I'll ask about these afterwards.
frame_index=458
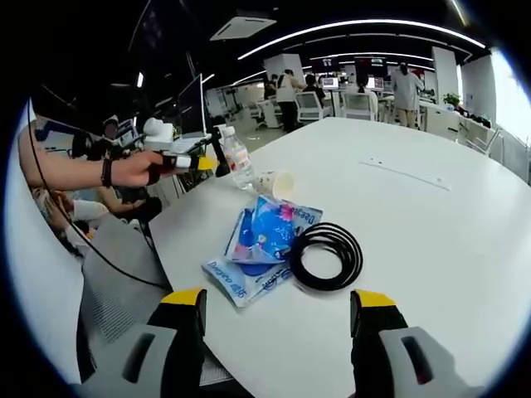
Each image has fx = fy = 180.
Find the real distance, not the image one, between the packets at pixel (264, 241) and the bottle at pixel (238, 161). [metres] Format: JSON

{"estimate_m": 0.236}

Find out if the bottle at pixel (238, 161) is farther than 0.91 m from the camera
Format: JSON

{"estimate": false}

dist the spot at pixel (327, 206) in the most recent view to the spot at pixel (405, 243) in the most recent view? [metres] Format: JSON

{"estimate_m": 0.178}

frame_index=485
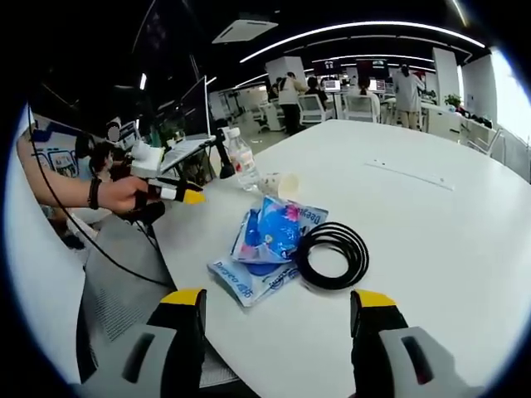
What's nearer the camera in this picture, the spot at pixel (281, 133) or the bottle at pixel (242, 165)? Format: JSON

{"estimate": "bottle at pixel (242, 165)"}

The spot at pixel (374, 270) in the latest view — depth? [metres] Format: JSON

{"estimate_m": 0.220}

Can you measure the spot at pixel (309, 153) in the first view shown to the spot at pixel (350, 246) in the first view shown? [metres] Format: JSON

{"estimate_m": 0.425}

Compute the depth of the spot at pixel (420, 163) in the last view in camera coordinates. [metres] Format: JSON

{"estimate_m": 0.413}

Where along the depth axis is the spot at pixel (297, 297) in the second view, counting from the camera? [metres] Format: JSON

{"estimate_m": 0.223}

